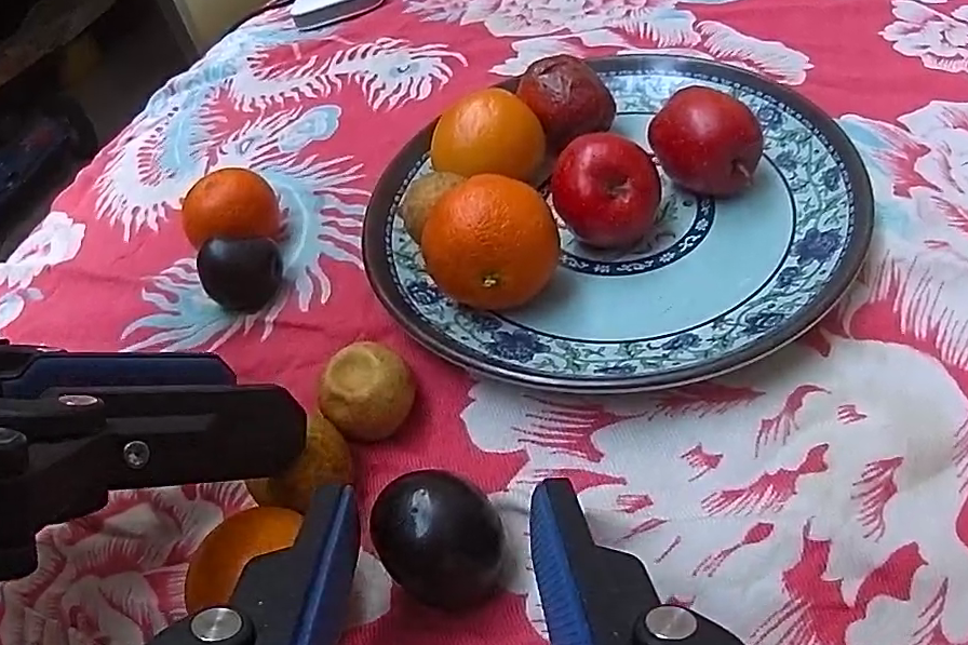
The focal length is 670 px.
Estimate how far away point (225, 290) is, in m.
0.20
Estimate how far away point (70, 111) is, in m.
1.65
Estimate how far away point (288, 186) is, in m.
0.25
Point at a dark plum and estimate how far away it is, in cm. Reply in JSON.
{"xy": [434, 536], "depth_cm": 11.4}
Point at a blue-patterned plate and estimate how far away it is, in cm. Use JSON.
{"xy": [717, 272], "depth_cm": 16.4}
